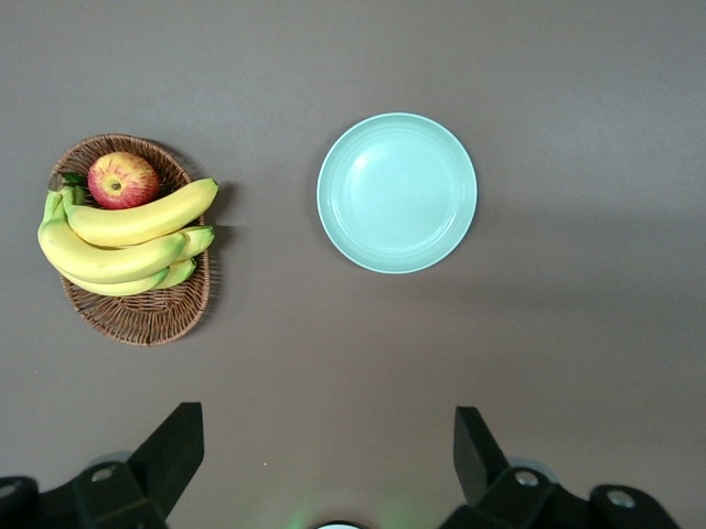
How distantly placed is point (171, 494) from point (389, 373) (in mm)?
511

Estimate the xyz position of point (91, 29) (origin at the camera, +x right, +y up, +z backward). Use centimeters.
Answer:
(-32.6, 29.5, -52.1)

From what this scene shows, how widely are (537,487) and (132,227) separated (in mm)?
498

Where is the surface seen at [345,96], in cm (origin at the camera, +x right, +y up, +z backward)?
(-1.3, 21.5, -52.9)

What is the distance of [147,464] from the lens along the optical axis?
0.114 metres

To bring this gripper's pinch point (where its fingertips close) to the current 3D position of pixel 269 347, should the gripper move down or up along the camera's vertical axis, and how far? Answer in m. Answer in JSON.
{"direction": "down", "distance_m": 0.051}

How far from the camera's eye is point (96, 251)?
48.8cm

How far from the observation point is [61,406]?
0.657m

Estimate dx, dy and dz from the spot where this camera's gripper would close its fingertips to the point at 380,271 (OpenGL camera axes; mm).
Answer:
(41, 59, -398)

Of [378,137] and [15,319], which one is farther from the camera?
[15,319]

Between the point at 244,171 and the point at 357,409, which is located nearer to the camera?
the point at 244,171

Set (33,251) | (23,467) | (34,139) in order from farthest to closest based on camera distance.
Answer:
(23,467) → (33,251) → (34,139)

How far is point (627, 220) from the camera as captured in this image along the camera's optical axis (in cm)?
55.2

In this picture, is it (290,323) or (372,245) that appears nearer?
(372,245)

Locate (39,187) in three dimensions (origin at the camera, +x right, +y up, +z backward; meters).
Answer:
(-0.429, 0.110, -0.573)

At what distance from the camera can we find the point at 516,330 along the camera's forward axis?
23.41 inches

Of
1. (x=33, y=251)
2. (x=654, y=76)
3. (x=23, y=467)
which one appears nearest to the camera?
(x=654, y=76)

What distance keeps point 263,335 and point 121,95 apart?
36.4cm

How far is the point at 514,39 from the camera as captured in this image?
50.6 centimetres

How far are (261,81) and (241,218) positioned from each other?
0.176 m

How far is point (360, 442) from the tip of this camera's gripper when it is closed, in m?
0.526

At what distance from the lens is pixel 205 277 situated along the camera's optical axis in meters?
0.564

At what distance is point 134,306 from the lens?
602 millimetres

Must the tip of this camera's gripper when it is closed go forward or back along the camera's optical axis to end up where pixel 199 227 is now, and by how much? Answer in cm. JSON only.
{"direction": "forward", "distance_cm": 35.8}

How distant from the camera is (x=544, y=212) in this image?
0.554 metres

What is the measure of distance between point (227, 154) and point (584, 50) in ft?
1.495

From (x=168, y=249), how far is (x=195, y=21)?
280 mm
